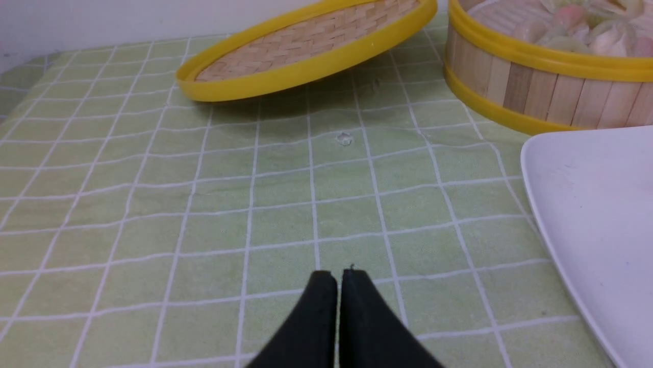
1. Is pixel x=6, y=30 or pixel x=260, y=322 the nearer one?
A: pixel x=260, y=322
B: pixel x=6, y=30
A: pixel x=260, y=322
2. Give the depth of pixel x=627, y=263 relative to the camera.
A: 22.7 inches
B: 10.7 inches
B: 10.7 inches
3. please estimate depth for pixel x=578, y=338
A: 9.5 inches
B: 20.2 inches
A: 9.5 inches
